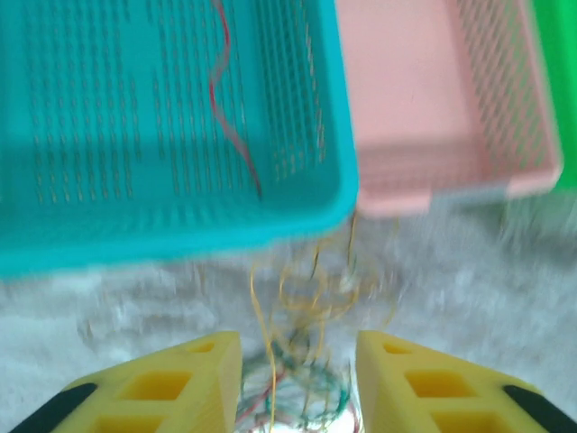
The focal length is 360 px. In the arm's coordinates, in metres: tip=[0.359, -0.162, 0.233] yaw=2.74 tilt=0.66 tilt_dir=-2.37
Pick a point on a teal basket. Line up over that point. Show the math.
Teal basket: at (123, 170)
Spot straight below the gripper: (223, 297)
Error right in the image ≈ -0.083 m
Error up in the image ≈ 0.102 m
Image right, in the arm's axes = (cos(yaw), sin(yaw)) = (cos(2.74), sin(2.74)) = (-0.920, 0.391)
Image up, in the arm's axes = (-sin(yaw), cos(yaw)) = (-0.391, -0.920)
Move = error right × image right + error up × image up = -0.083 × (-0.920, 0.391) + 0.102 × (-0.391, -0.920) = (0.036, -0.126) m
New position = tip + move = (0.359, -0.162) + (0.036, -0.126) = (0.395, -0.288) m
Length of the move = √(0.036² + (-0.126)²) = 0.131 m
Lined up before the move (within 0.02 m)? 0.131 ≥ 0.02, so no
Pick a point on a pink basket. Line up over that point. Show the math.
Pink basket: at (449, 92)
Spot straight below the gripper: (223, 297)
Error right in the image ≈ 0.237 m
Error up in the image ≈ 0.216 m
Image right, in the arm's axes = (cos(yaw), sin(yaw)) = (cos(2.74), sin(2.74)) = (-0.920, 0.391)
Image up, in the arm's axes = (-sin(yaw), cos(yaw)) = (-0.391, -0.920)
Move = error right × image right + error up × image up = 0.237 × (-0.920, 0.391) + 0.216 × (-0.391, -0.920) = (-0.302, -0.106) m
New position = tip + move = (0.359, -0.162) + (-0.302, -0.106) = (0.057, -0.268) m
Length of the move = √((-0.302)² + (-0.106)²) = 0.320 m
Lined up before the move (within 0.02 m)? 0.320 ≥ 0.02, so no
